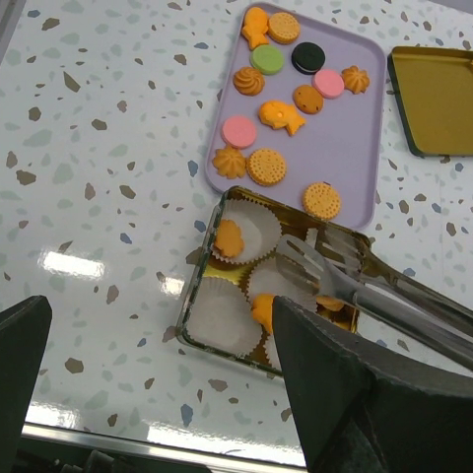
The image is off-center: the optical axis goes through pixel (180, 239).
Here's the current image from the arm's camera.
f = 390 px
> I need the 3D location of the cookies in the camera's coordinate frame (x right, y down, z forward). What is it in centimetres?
(10.3, -8.7, 46.6)
